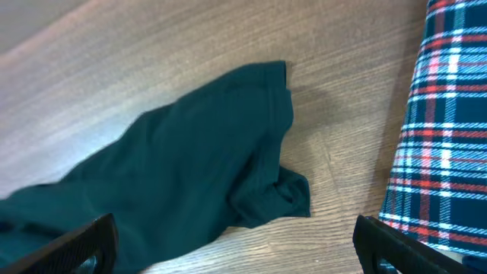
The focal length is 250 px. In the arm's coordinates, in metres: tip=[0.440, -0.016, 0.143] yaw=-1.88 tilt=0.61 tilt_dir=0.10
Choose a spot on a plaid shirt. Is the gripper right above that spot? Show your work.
Plaid shirt: pixel (435, 202)
Where the gripper would land: (281, 192)
Gap right in the picture ≈ 0.114 m
Gap up in the picture ≈ -0.002 m
Picture right, in the arm's axes = (cos(yaw), sin(yaw)) = (cos(-1.88), sin(-1.88)) = (-0.304, -0.953)
Picture up, in the arm's axes = (-sin(yaw), cos(yaw)) = (0.953, -0.304)
Move = gap right · picture right + gap up · picture up = 0.114 · (-0.304, -0.953) + (-0.002) · (0.953, -0.304) = (-0.037, -0.108) m
Goal = tip + move = (0.440, -0.016) + (-0.037, -0.108) = (0.403, -0.124) m
Distance to move = √((-0.037)² + (-0.108)²) = 0.114 m
Lined up (within 0.02 m)? 0.114 ≥ 0.02, so no
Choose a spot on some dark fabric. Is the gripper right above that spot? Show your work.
Dark fabric: pixel (188, 179)
Where the gripper would land: (281, 192)
Gap right in the picture ≈ -0.093 m
Gap up in the picture ≈ 0.010 m
Picture right, in the arm's axes = (cos(yaw), sin(yaw)) = (cos(-1.88), sin(-1.88)) = (-0.304, -0.953)
Picture up, in the arm's axes = (-sin(yaw), cos(yaw)) = (0.953, -0.304)
Move = gap right · picture right + gap up · picture up = -0.093 · (-0.304, -0.953) + 0.010 · (0.953, -0.304) = (0.038, 0.086) m
Goal = tip + move = (0.440, -0.016) + (0.038, 0.086) = (0.478, 0.070) m
Distance to move = √(0.038² + 0.086²) = 0.094 m
Lined up (within 0.02 m)? 0.094 ≥ 0.02, so no
